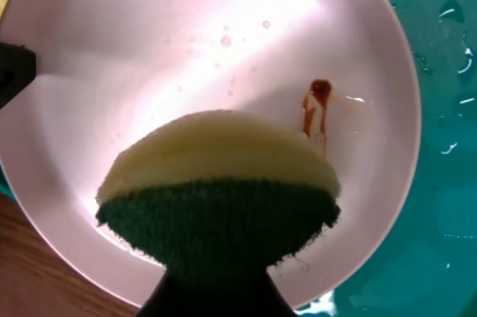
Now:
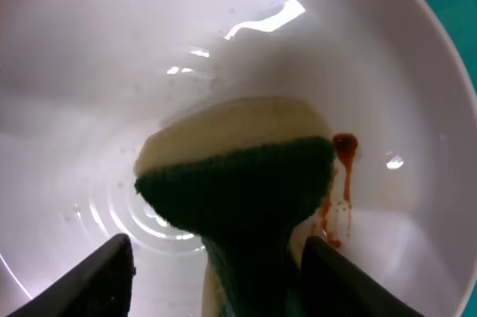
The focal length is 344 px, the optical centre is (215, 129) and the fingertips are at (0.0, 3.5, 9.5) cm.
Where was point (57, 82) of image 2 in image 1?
[108, 39]
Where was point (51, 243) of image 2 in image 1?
[97, 162]
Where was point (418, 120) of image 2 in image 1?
[374, 75]
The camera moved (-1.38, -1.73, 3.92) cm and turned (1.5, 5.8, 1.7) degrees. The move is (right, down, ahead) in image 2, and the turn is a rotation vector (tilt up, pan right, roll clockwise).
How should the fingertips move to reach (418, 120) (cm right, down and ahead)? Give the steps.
Match in image 1: (374, 75)
Lens distortion: small
With the camera's turn undone = (374, 75) rotated by (-1.5, -5.8, -1.7) degrees = (332, 82)
Disparity in x = 332 - 418 = -86 px
Pixels from centre = 332 - 215 = 117 px
Depth = (focal length * move right - pixels from centre * move ahead) / disparity = (344 * (-1.38) - 117 * 3.92) / (-86) = (-474.72 - 458.64) / (-86) = -933.36 / (-86) = 10.9 cm
Right of the camera = (x - centre x) * depth / focal length = (418 - 215) * 10.9 / 344 = 6.4 cm
Down from the camera = (y - centre y) * depth / focal length = (120 - 129) * 10.9 / 344 = -0.3 cm
Offset = (right, down, depth) - fingertips = (6.4, -0.3, 10.9) - (0.0, 3.5, 9.5) = (6.4, -3.8, 1.4) cm
Is that point where the fingertips would close? no
